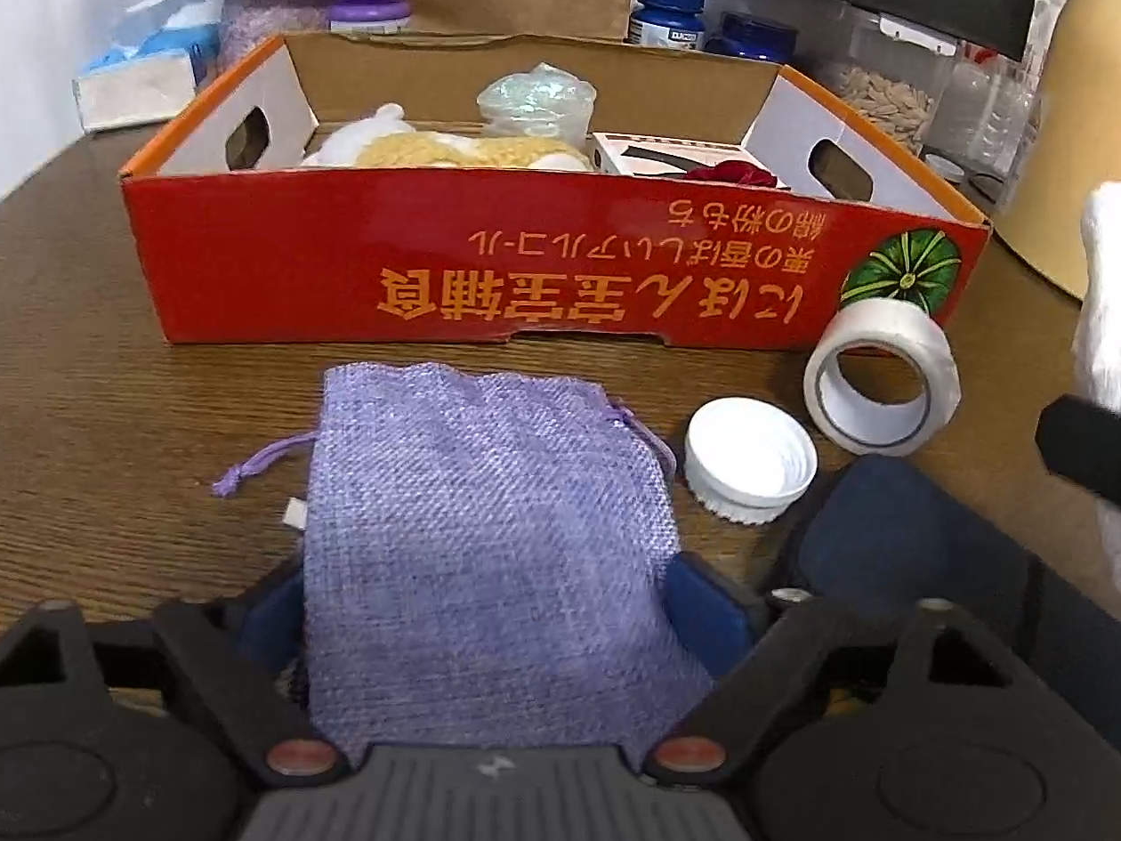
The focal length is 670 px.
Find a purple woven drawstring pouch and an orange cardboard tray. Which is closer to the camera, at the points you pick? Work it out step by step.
Purple woven drawstring pouch: pixel (485, 500), depth ≈ 15.2 cm
Orange cardboard tray: pixel (548, 287), depth ≈ 22.2 cm
Depths: 15.2 < 22.2
Closer: purple woven drawstring pouch
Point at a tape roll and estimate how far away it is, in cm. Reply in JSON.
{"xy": [881, 376], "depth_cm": 24.4}
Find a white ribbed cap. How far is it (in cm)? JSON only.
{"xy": [750, 460], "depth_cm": 18.3}
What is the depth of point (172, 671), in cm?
7.6
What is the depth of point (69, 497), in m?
0.177
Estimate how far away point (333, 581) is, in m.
0.133
